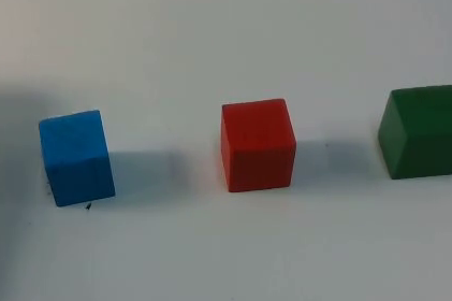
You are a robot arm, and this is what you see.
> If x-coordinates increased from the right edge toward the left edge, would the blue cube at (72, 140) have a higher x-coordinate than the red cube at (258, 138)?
yes
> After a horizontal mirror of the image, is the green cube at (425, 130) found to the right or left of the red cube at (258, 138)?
left
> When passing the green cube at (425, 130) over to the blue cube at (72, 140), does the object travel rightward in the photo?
no
